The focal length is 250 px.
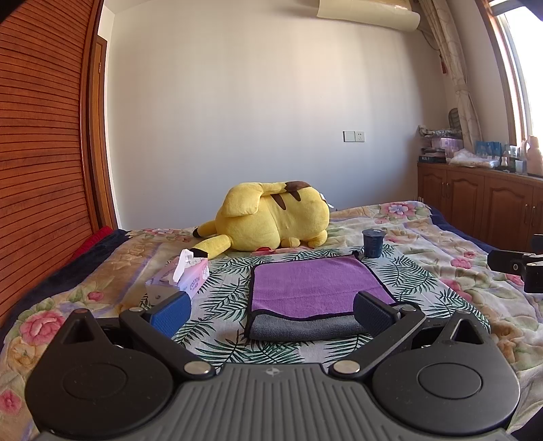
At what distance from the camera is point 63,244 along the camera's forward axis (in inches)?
23.46

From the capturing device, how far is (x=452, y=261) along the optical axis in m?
0.581

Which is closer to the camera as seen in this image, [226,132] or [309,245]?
[309,245]

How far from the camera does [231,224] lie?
75.2 centimetres

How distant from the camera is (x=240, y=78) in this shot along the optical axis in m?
1.494

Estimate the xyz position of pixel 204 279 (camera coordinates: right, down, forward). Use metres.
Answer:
(-0.156, 0.100, 0.554)

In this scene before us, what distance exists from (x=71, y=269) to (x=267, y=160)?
4.582ft

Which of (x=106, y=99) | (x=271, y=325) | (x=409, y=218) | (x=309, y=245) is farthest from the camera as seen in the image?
(x=106, y=99)

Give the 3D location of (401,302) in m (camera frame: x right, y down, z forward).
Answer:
(0.237, 0.126, 0.413)

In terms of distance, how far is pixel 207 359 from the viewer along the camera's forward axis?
1.062ft

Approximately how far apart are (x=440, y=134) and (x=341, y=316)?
1.743 m

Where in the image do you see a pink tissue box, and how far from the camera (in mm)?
(185, 279), 469 mm

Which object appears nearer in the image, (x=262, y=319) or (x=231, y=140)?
(x=262, y=319)

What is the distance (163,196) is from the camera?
5.591 feet

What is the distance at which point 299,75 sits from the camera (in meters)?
1.507

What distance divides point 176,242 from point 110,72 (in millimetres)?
1668

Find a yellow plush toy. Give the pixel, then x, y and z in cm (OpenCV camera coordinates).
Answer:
(271,217), at (-0.7, -5.4, 78.2)

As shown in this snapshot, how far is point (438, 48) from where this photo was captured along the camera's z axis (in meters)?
1.354

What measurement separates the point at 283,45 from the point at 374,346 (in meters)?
1.935
